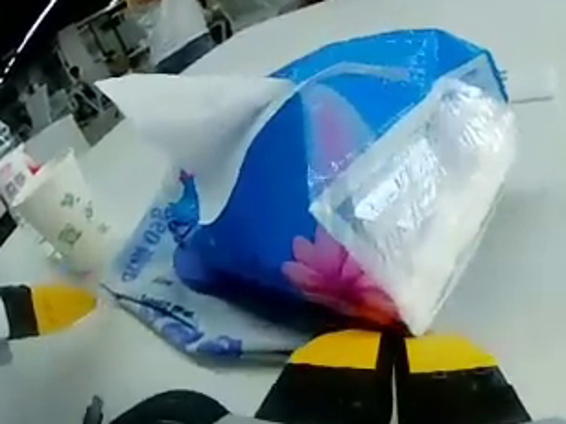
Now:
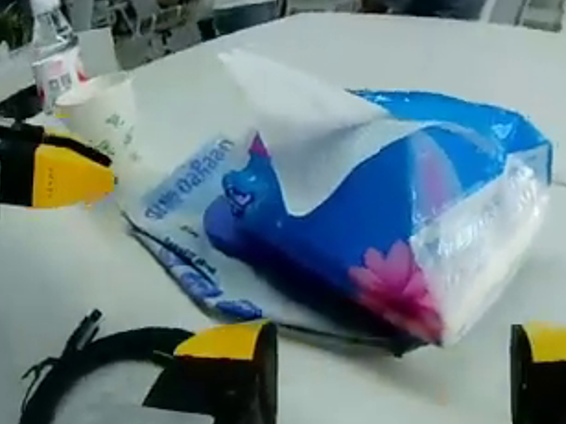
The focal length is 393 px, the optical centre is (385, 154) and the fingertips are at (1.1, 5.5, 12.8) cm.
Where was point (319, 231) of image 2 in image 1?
[246, 234]
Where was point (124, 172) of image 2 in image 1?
[95, 247]
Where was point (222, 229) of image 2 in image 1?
[189, 269]
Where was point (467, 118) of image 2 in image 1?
[374, 54]
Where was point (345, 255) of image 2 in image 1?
[271, 252]
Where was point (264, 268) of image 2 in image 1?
[236, 296]
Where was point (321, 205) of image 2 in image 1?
[228, 203]
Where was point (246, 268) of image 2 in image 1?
[220, 301]
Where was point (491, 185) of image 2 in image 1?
[410, 116]
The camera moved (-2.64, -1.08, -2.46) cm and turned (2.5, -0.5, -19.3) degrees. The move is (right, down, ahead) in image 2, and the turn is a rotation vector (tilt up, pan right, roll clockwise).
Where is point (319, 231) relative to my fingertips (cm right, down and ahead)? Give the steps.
In image 1: (246, 234)
Lens distortion: small
Without the rotation = (246, 234) rotated by (-2.5, 0.5, 19.3) degrees = (227, 201)
Shift in x = 227 − 319 = -92 px
Pixels from centre = 227 − 385 = -158 px
Depth = (focal length × move right − pixels from centre × move ahead) / shift = (393 × (-2.64) − (-158) × (-2.46)) / (-92) = (-1037.52 − 388.68) / (-92) = -1426.2 / (-92) = 15.5 cm
Right of the camera = (x − centre x) × depth / focal length = (319 − 385) × 15.5 / 393 = -2.6 cm
Down from the camera = (y − centre y) × depth / focal length = (231 − 154) × 15.5 / 393 = 3.0 cm
From the fingertips = (right, down, depth) − fingertips = (-2.6, 3.0, 15.5) − (1.1, 5.5, 12.8) = (-3.7, -2.5, 2.7) cm
Would the fingertips close on that exact spot? no
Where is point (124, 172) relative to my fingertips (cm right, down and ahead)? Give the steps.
In image 1: (95, 247)
Lens distortion: too large to triangulate
Estimated depth ≈ 26.6 cm
Right of the camera ≈ -21.2 cm
Down from the camera ≈ 1.4 cm
From the fingertips = (right, down, depth) − fingertips = (-21.2, 1.4, 26.6) − (1.1, 5.5, 12.8) = (-22.3, -4.1, 13.8) cm
Would the fingertips close on that exact spot? no
